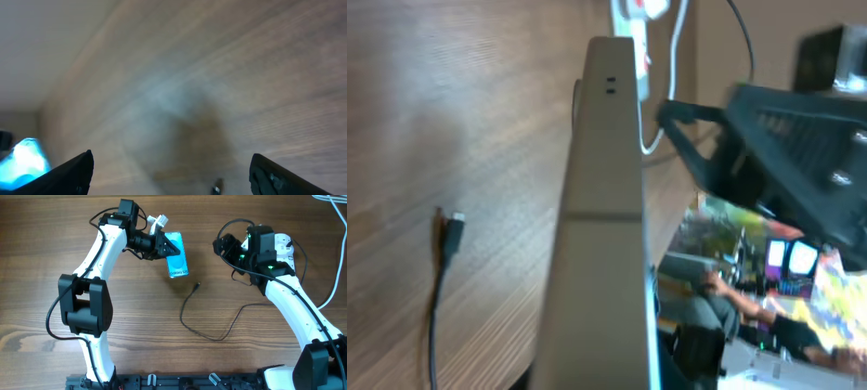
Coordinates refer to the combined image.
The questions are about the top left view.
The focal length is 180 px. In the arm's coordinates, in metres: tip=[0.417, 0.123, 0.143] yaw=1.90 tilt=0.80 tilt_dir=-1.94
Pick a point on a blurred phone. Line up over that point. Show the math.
Blurred phone: at (24, 159)
Where the gripper would land: (249, 131)
Gap right in the image ≈ -0.127 m
Gap up in the image ≈ -0.015 m
Image right, in the arm's axes = (cos(yaw), sin(yaw)) = (cos(1.90), sin(1.90)) = (-0.323, 0.946)
Image up, in the arm's axes = (-sin(yaw), cos(yaw)) = (-0.946, -0.323)
Move = gap right × image right + gap up × image up = -0.127 × (-0.323, 0.946) + (-0.015) × (-0.946, -0.323) = (0.055, -0.115) m
New position = tip + move = (0.417, 0.123) + (0.055, -0.115) = (0.472, 0.008) m
Length of the move = √(0.055² + (-0.115)²) = 0.127 m
Lined up to begin with (within 0.02 m)? 0.127 ≥ 0.02, so no
